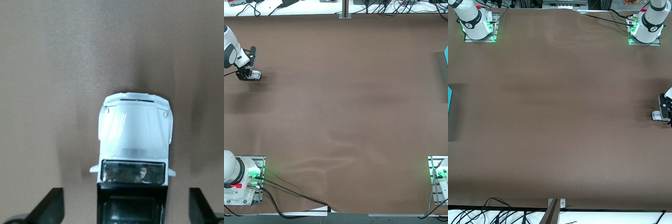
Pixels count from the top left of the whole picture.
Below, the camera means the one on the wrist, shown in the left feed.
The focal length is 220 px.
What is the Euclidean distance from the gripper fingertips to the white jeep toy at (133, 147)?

4.5 cm

